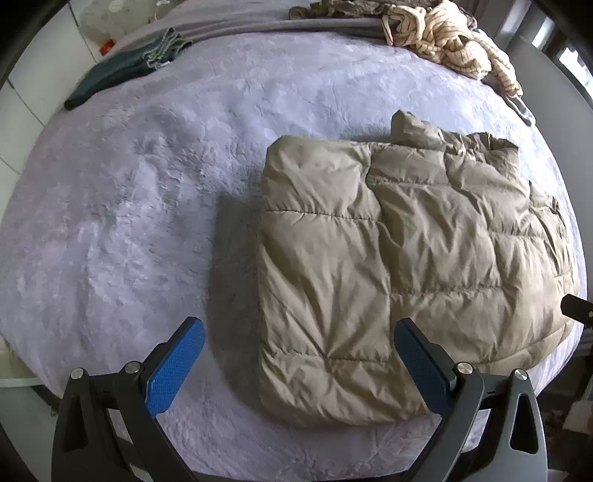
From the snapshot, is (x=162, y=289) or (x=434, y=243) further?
(x=162, y=289)

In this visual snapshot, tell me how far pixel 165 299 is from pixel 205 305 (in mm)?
46

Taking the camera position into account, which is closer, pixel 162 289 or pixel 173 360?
pixel 173 360

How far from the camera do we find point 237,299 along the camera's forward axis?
8.42 inches

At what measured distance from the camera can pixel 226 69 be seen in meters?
0.326

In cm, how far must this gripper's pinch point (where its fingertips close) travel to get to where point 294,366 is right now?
5.3

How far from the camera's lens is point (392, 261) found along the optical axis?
167 mm

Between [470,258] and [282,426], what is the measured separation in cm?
22.6

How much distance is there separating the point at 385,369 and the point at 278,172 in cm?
18.1

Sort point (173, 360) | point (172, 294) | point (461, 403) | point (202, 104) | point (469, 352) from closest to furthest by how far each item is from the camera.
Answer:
point (461, 403) < point (173, 360) < point (469, 352) < point (172, 294) < point (202, 104)

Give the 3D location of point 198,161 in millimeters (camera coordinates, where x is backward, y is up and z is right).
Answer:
(-258, 116, -126)

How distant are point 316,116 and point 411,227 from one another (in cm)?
22.6

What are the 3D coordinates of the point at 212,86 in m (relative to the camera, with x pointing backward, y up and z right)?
(-0.306, 0.294, -0.149)

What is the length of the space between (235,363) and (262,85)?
15.91 inches

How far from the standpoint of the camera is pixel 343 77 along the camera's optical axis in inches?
12.94

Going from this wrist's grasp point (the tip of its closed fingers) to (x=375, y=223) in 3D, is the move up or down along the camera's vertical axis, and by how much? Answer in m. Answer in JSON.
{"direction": "up", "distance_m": 0.059}

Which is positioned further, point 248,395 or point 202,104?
point 202,104

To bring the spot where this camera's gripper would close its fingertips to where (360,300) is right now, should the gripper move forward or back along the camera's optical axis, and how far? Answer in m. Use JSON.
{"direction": "forward", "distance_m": 0.030}

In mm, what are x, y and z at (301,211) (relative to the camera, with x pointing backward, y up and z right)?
(-179, 32, 3)

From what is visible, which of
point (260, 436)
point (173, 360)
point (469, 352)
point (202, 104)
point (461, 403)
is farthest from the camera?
point (202, 104)

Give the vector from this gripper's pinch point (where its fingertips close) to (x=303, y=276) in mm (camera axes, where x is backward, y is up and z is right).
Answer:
(-36, 17, 5)

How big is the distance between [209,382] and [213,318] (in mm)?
65

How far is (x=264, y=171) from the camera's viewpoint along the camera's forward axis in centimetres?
19.7

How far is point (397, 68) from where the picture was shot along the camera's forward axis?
1.179ft

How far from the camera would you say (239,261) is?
0.226 meters

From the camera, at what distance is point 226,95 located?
299mm

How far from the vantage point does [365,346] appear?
0.154m
